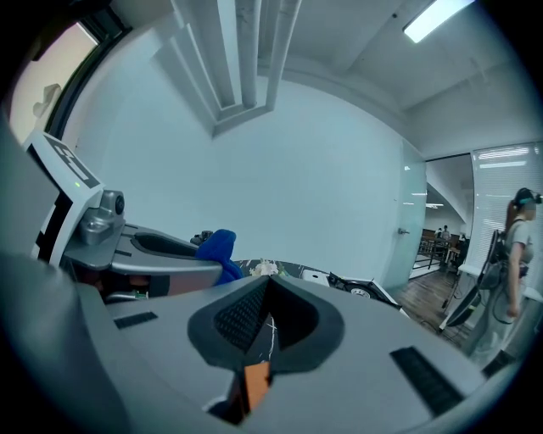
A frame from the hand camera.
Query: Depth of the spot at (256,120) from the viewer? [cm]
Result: 110.4
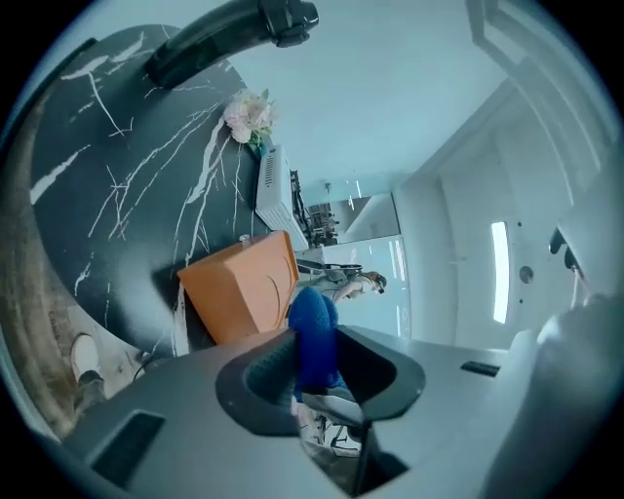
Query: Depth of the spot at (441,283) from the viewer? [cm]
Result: 249.5
